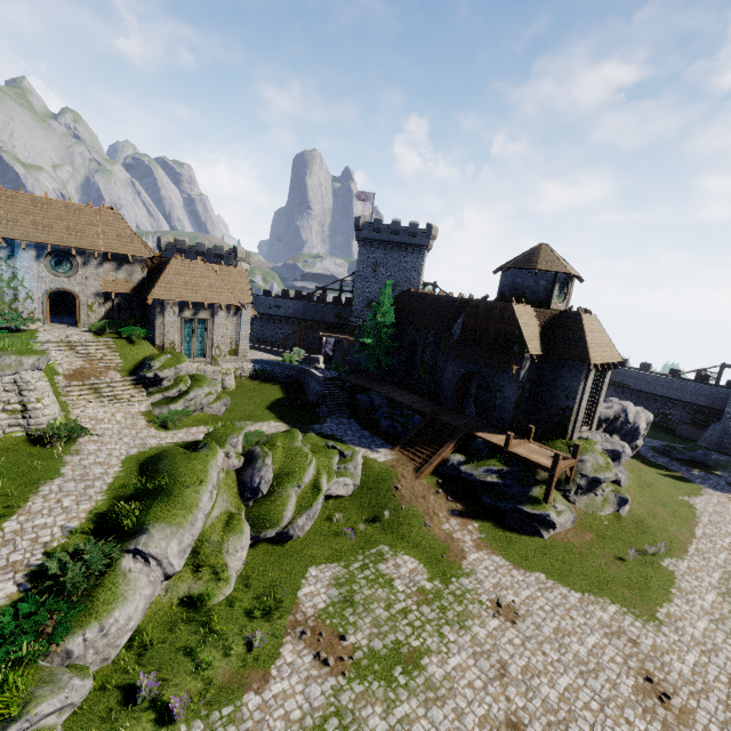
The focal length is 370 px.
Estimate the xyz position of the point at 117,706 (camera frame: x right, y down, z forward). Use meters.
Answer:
(-6.94, 9.52, 10.21)

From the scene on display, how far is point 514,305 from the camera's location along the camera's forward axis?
25.6 metres

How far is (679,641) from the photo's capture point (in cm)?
1544

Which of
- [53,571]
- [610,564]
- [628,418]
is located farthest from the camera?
[628,418]

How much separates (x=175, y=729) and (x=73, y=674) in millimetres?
3151

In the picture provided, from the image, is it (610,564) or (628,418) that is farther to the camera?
(628,418)

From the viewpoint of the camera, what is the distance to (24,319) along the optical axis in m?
24.8

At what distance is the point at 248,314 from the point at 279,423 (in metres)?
14.0

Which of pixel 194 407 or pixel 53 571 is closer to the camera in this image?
pixel 53 571

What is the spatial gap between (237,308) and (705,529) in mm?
40723

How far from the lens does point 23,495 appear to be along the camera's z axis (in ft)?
47.7

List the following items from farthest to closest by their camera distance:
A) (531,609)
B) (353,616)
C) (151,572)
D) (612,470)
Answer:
(612,470) > (531,609) > (353,616) > (151,572)

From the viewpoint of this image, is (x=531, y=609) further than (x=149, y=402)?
No

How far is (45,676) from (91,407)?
1624 cm

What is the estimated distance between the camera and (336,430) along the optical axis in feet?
91.3

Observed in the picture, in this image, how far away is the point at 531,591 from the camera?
1709 cm

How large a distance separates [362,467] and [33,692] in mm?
16595

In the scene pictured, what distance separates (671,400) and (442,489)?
45.1 metres

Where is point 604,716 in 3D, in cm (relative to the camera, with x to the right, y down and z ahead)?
(792, 1163, 1210)

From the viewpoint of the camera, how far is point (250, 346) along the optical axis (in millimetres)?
46500

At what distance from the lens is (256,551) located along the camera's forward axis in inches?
678

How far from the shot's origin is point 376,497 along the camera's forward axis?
21594mm

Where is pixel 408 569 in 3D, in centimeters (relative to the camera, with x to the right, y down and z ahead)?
(204, 970, 1739)
